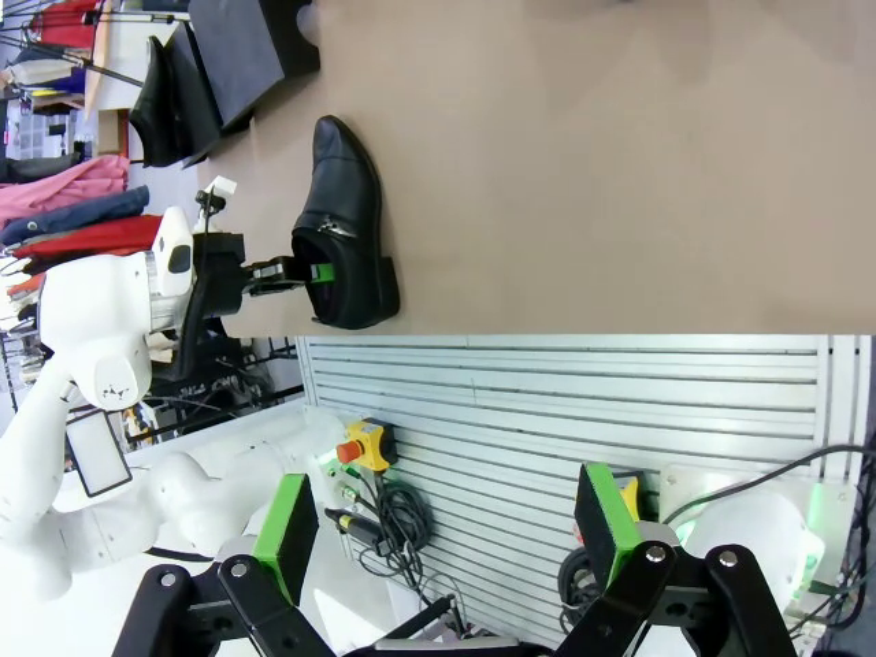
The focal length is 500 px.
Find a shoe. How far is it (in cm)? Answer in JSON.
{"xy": [342, 226], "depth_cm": 54.4}
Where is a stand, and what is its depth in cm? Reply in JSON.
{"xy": [247, 54], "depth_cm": 59.4}
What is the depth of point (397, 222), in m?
0.569
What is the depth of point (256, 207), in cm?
81.5
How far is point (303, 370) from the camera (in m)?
1.101
